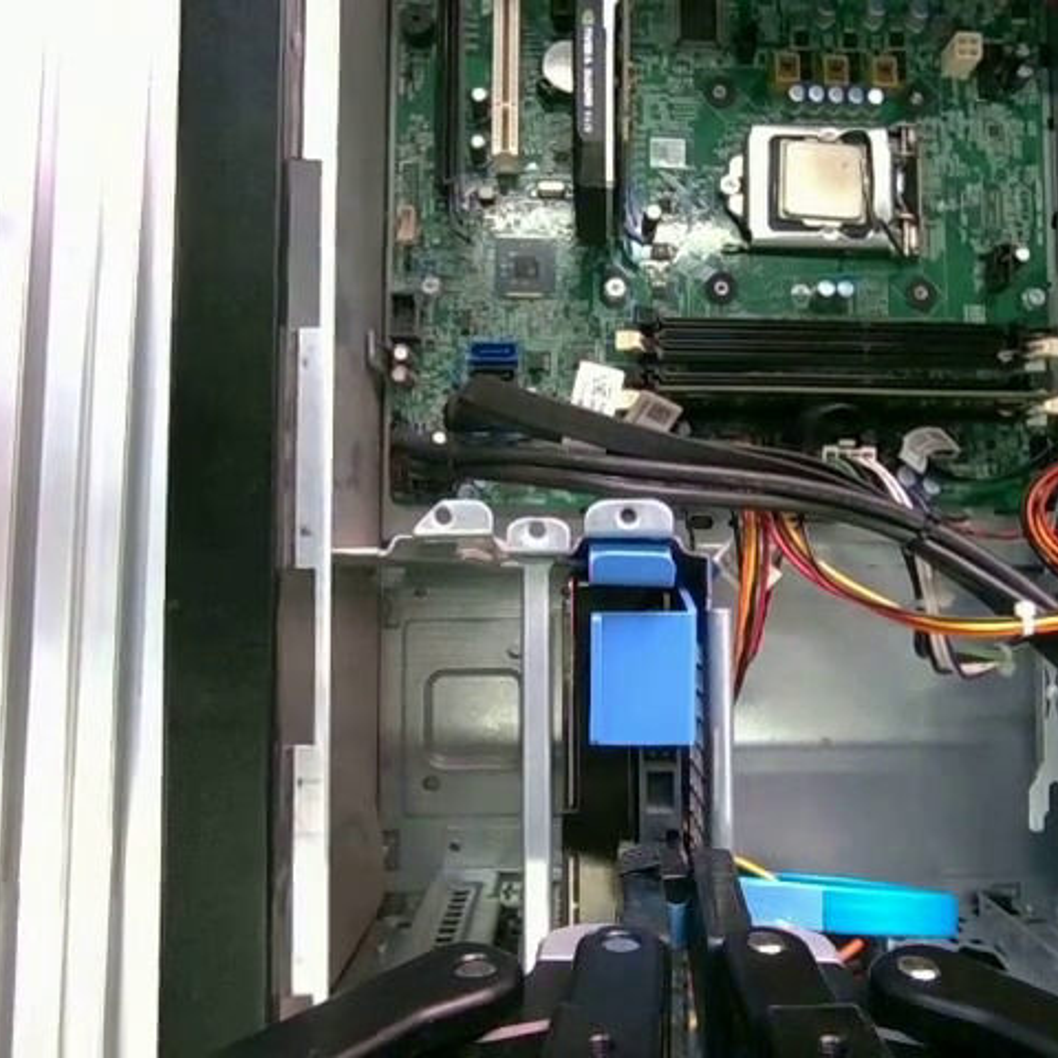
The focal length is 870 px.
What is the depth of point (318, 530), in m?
0.159
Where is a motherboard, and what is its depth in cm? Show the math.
Position in the image: (715, 219)
Edge pixels: (391, 253), (1045, 253)
Size in the image = 1045 - 391 = 654 px
Actual size ≈ 24.5 cm
Depth = focal length × actual size / size in the image = 870 × 24.5 / 654 = 32.6 cm
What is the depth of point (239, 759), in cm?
15.0
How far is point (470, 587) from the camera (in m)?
0.323
